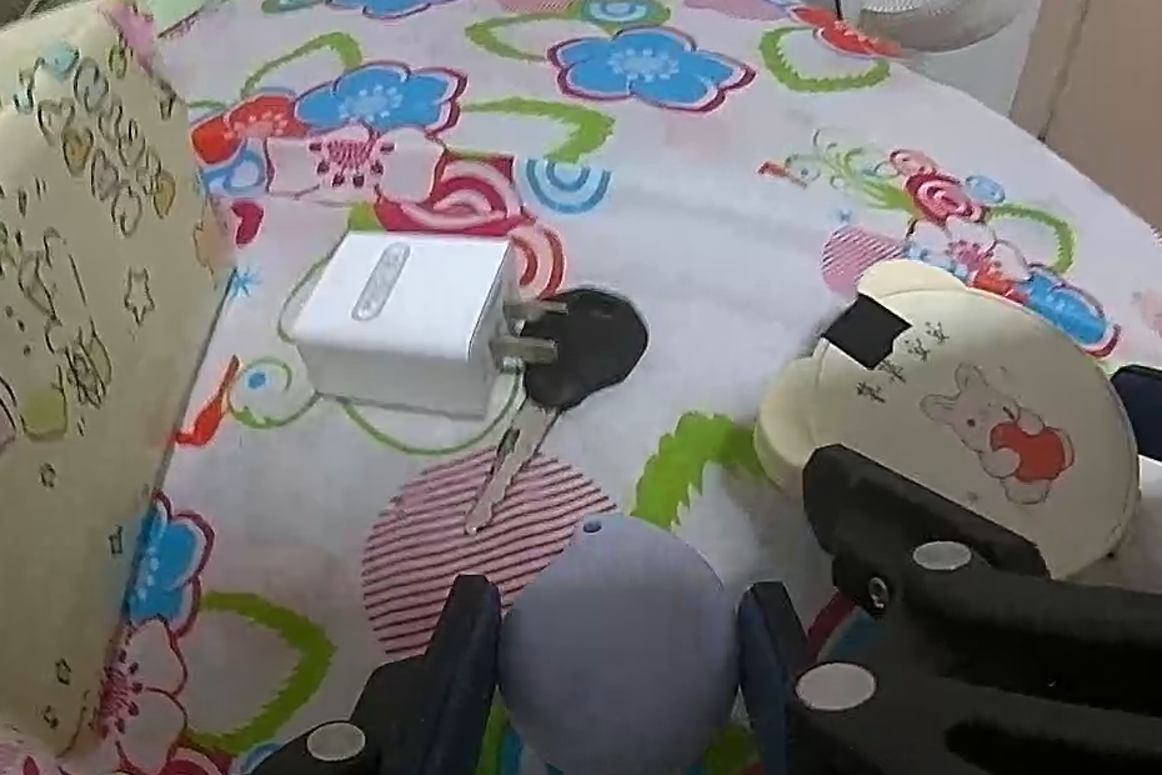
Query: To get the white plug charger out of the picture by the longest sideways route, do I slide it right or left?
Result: right
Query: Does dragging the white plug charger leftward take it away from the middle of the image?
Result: yes
